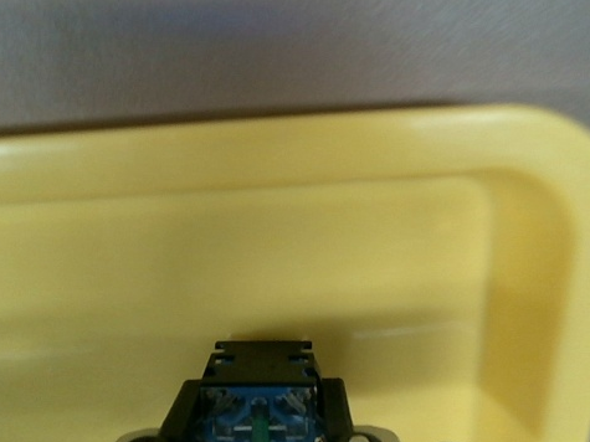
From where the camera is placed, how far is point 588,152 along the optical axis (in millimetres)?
111

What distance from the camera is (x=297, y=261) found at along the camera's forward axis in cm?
15.1

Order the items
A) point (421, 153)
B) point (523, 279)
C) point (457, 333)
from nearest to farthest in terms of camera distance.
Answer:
point (421, 153)
point (523, 279)
point (457, 333)

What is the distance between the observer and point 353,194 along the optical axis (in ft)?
0.47

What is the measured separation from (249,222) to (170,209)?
24 mm

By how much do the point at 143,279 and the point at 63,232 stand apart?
0.093 feet

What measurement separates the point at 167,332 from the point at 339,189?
0.08 metres

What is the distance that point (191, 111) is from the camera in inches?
5.29

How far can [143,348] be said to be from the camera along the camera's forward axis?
16.3cm

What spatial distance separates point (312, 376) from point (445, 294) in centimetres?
5.0

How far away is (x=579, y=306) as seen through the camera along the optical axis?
4.86 inches

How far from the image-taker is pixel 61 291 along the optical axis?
6.15 inches

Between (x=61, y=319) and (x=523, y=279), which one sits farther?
(x=61, y=319)

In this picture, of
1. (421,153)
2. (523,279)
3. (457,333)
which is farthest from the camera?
(457,333)

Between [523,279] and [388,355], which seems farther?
[388,355]

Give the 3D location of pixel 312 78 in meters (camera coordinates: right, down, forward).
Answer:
(0.005, -0.038, 0.130)

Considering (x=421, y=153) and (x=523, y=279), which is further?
(x=523, y=279)

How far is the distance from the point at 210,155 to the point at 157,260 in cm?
5.2

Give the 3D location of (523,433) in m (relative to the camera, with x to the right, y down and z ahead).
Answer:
(0.071, 0.067, 0.148)

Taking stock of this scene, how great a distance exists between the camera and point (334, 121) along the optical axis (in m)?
0.11

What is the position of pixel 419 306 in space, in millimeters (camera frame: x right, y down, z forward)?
(40, 28, 155)

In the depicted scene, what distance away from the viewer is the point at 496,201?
0.447 feet

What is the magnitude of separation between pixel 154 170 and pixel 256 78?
0.04 meters
